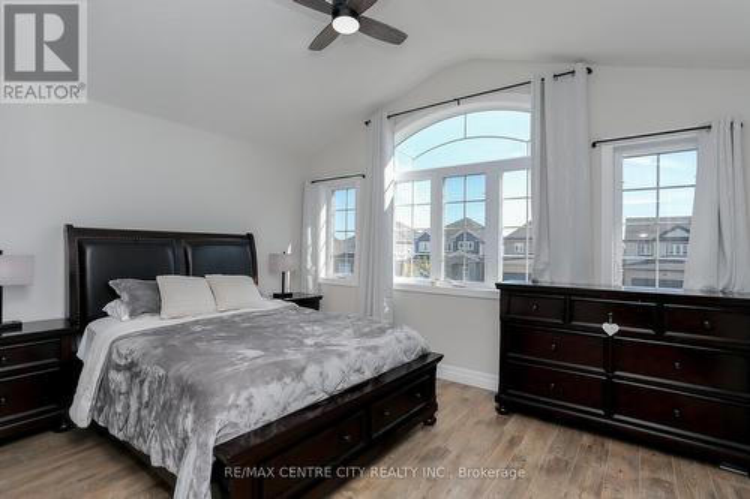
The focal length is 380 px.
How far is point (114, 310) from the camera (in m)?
2.984
